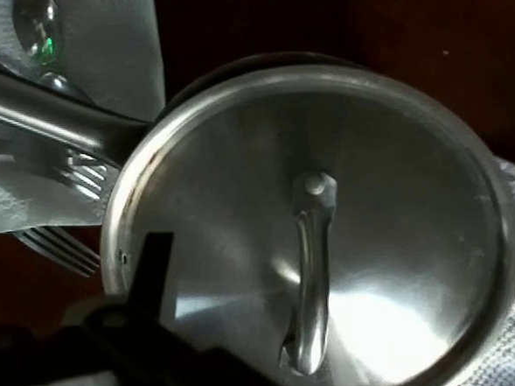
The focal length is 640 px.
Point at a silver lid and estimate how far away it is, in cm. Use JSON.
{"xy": [358, 214], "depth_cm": 27.9}
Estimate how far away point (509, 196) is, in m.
0.277
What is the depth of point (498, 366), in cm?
36.2
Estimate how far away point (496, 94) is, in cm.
34.8
